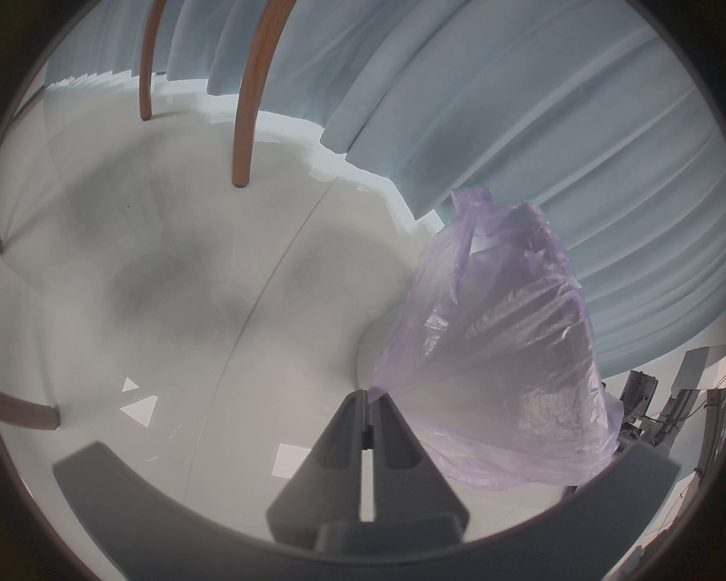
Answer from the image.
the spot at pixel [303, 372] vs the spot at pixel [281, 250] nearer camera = the spot at pixel [303, 372]
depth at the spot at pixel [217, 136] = 265 millimeters
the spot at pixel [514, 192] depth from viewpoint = 355 millimeters
